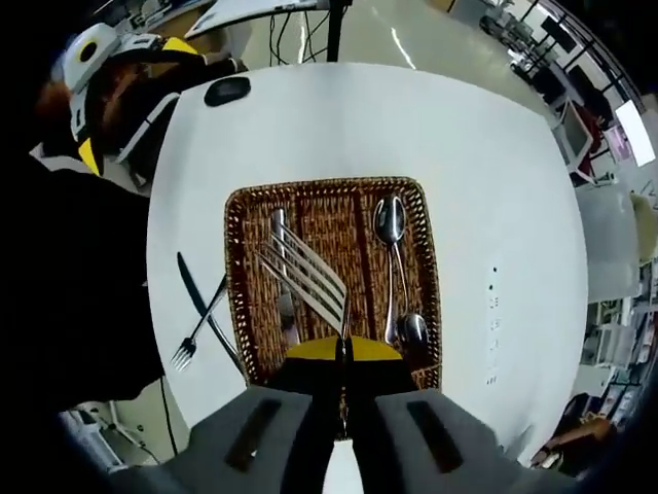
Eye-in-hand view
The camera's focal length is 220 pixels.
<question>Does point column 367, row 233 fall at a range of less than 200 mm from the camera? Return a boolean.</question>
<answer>false</answer>
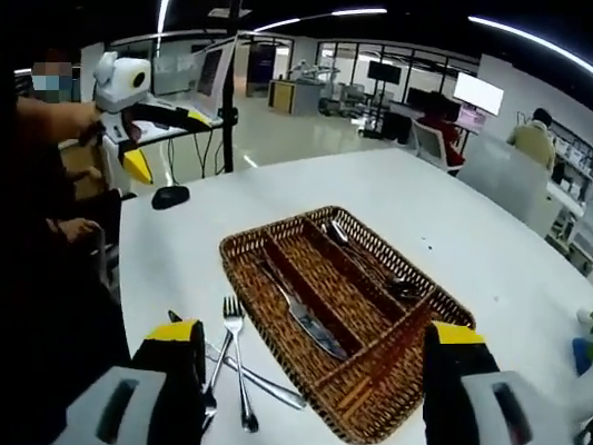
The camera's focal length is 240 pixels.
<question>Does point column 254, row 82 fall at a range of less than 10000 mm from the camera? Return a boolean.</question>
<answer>true</answer>
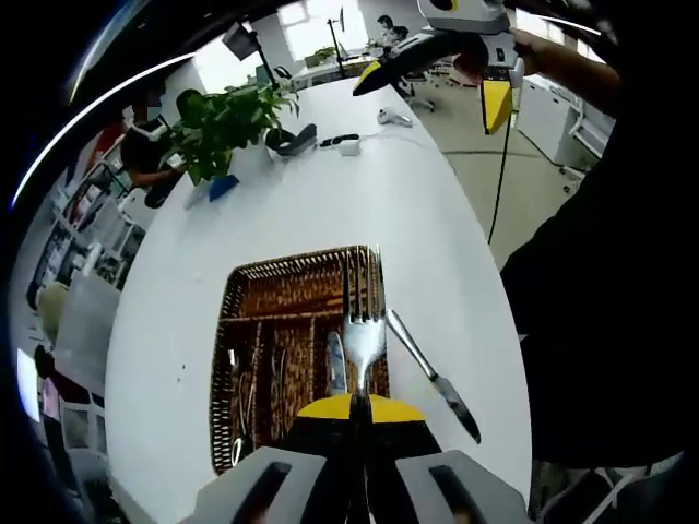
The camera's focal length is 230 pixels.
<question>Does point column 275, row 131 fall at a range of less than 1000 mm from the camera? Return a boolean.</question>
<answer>true</answer>
